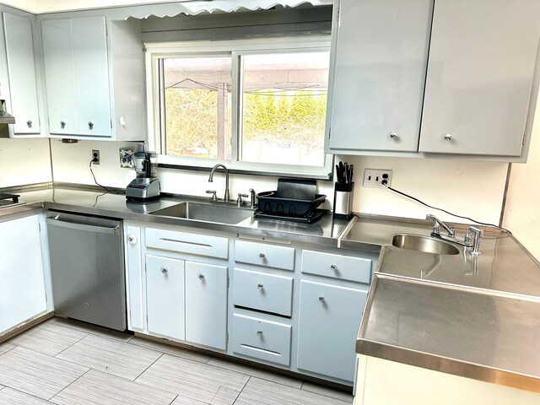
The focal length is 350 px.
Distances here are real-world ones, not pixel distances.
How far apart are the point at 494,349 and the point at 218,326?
1.58 meters

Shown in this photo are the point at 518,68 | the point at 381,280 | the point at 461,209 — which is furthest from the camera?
the point at 461,209

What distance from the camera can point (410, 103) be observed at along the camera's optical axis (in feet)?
5.72

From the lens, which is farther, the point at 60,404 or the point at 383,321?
the point at 60,404

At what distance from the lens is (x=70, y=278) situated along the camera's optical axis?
7.98 ft

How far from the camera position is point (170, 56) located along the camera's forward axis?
265 cm

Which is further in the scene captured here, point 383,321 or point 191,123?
point 191,123

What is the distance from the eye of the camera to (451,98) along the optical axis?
1.67m

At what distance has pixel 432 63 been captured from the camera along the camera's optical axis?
167 cm

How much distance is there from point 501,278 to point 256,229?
1.11 meters

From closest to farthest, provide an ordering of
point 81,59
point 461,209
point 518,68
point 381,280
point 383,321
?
point 383,321
point 381,280
point 518,68
point 461,209
point 81,59

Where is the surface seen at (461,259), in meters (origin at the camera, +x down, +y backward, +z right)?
(0.25, -1.54, 0.84)

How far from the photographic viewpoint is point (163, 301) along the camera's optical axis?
2.24m

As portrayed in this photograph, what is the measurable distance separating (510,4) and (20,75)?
2937mm

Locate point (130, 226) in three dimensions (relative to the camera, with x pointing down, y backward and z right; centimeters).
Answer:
(15, -222, -88)

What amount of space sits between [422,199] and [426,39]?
0.89 meters

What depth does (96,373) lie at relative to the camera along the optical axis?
207 cm

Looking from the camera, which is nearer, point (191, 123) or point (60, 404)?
point (60, 404)

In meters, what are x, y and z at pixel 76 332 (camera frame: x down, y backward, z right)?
(0.91, -2.49, -1.37)

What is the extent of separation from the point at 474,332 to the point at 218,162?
2.05 m

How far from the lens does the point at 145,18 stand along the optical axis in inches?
90.1

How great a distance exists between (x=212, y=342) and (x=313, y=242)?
37.2 inches

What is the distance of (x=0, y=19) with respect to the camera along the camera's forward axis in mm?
2318
